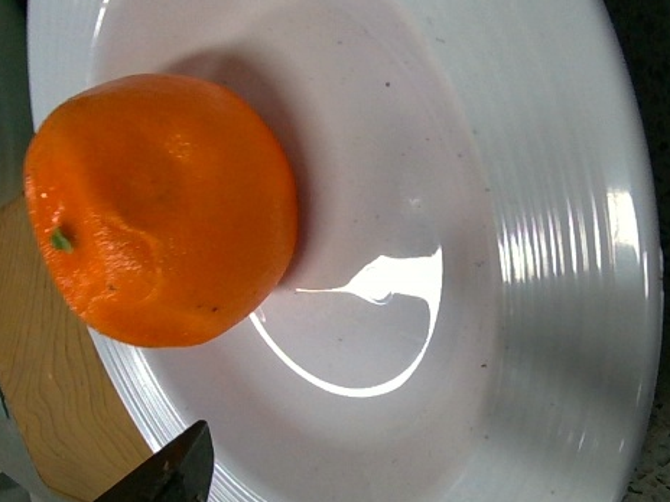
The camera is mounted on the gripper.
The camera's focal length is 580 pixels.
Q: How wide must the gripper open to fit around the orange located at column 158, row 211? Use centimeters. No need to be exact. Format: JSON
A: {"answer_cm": 7}
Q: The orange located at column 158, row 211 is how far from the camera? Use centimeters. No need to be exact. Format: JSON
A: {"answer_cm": 13}
